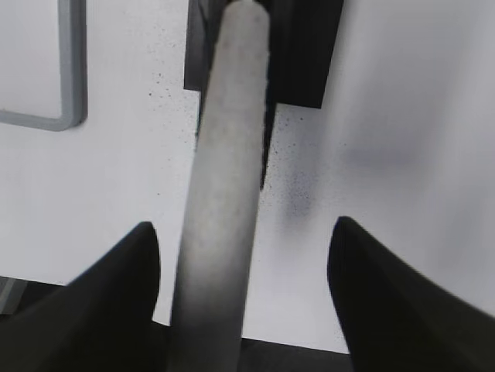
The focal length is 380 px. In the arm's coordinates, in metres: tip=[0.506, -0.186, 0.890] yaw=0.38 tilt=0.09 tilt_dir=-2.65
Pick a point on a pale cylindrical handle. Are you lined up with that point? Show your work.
Pale cylindrical handle: pixel (225, 194)
Spot straight below the gripper: (245, 251)
Offset right in the image ~ -0.002 m
Offset up in the image ~ 0.035 m
Image right, in the arm's axes = (cos(yaw), sin(yaw)) = (cos(0.38), sin(0.38)) = (0.929, 0.371)
Image up, in the arm's axes = (-sin(yaw), cos(yaw)) = (-0.371, 0.929)
Move = offset right * image right + offset up * image up = -0.002 * (0.929, 0.371) + 0.035 * (-0.371, 0.929) = (-0.015, 0.032) m
New position = tip + move = (0.506, -0.186) + (-0.015, 0.032) = (0.491, -0.154) m
Length of the move = sqrt((-0.015)**2 + 0.032**2) = 0.035 m
Lined up (within 0.02 m)? 0.035 >= 0.02, so no
